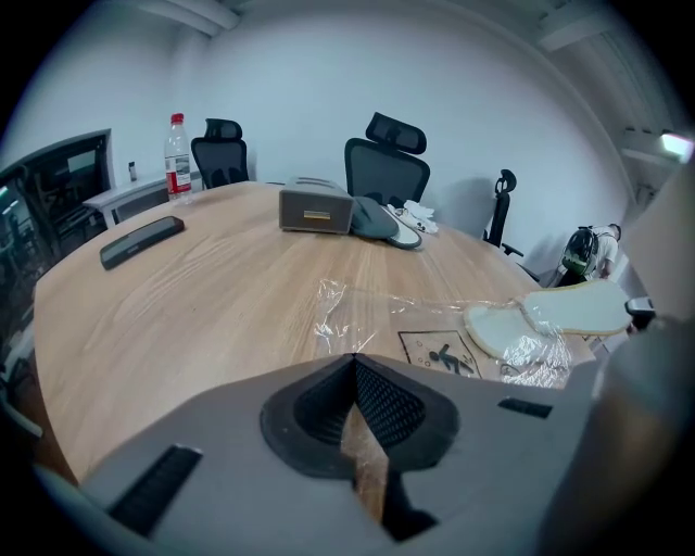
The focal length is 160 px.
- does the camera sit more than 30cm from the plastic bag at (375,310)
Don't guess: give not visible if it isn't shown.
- nope
